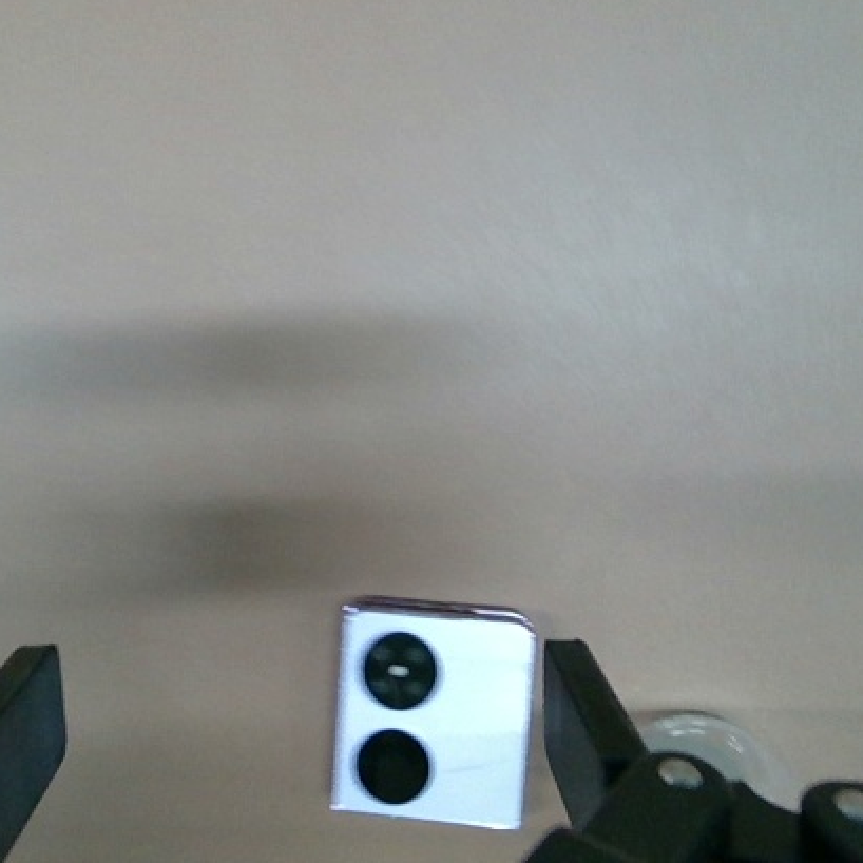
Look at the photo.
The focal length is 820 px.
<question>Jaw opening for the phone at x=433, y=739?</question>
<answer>75 mm</answer>
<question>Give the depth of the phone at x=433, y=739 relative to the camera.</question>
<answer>318 mm</answer>
